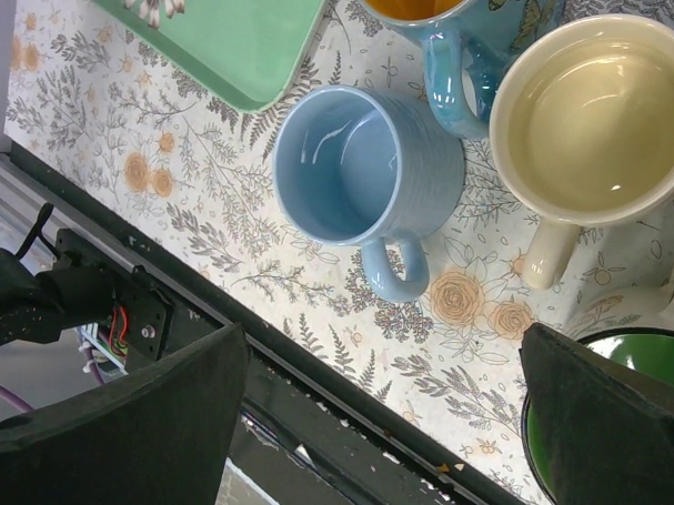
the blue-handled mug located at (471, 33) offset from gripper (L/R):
right by 4 centimeters
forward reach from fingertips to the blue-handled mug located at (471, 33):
15 centimeters
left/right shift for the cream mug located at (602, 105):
right by 13 centimeters
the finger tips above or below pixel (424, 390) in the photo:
above
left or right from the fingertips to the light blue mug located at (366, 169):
left
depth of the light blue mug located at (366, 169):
35 centimeters
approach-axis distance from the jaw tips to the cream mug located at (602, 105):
17 centimeters
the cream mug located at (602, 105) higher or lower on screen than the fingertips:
higher
